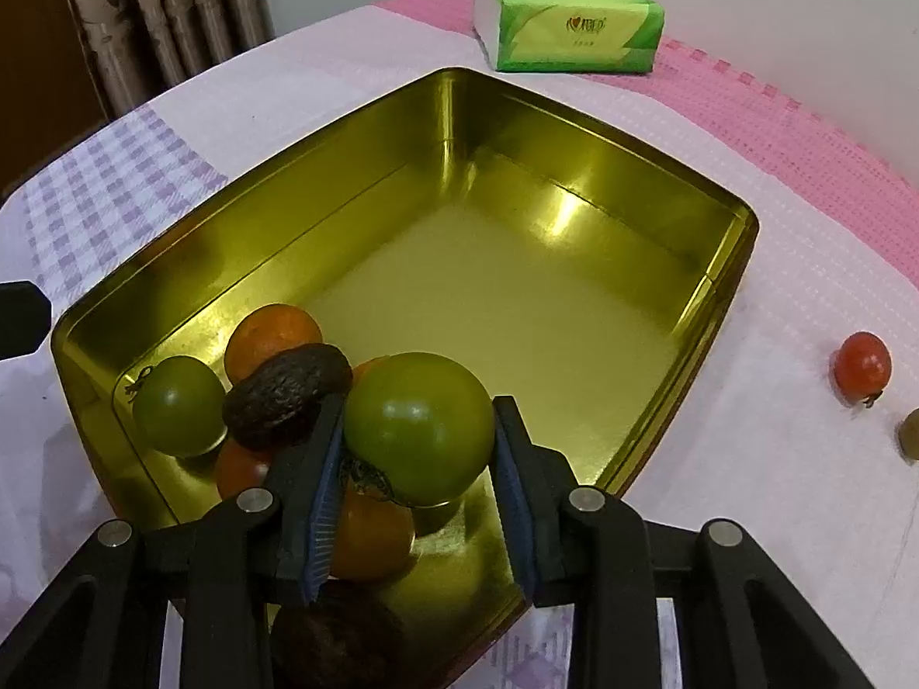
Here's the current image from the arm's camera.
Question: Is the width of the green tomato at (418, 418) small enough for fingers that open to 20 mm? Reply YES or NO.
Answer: NO

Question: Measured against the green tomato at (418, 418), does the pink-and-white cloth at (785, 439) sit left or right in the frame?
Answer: right

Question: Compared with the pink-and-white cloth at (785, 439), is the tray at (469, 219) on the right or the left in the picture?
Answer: left

